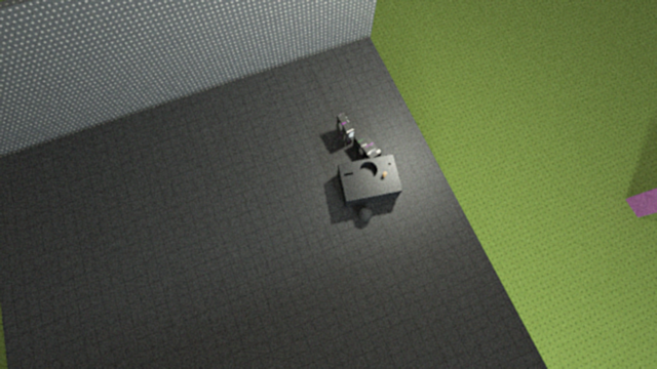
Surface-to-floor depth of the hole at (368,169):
28 millimetres
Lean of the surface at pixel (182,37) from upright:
0°
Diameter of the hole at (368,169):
51 millimetres
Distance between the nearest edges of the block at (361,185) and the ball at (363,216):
12 millimetres
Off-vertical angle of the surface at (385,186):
90°
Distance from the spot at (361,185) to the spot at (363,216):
90 millimetres
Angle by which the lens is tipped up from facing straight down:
18°
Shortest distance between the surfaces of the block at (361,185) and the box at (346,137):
83 millimetres
